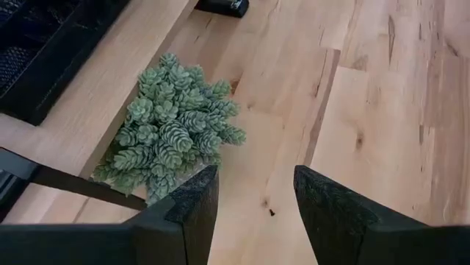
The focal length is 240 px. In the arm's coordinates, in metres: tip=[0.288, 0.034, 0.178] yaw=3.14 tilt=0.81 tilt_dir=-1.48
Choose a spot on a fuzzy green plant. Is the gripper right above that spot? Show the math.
Fuzzy green plant: at (172, 132)
Spot straight below the gripper: (261, 222)
Offset right in the image ≈ -0.067 m
Offset up in the image ≈ 0.055 m
Image right, in the arm's axes = (cos(yaw), sin(yaw)) = (cos(3.14), sin(3.14)) = (-1.000, 0.002)
Image up, in the arm's axes = (-sin(yaw), cos(yaw)) = (-0.002, -1.000)
Move = offset right * image right + offset up * image up = -0.067 * (-1.000, 0.002) + 0.055 * (-0.002, -1.000) = (0.067, -0.055) m
New position = tip + move = (0.288, 0.034) + (0.067, -0.055) = (0.355, -0.021) m
Length of the move = sqrt(0.067^2 + (-0.055)^2) = 0.087 m
Lined up (within 0.02 m)? 0.087 >= 0.02, so no
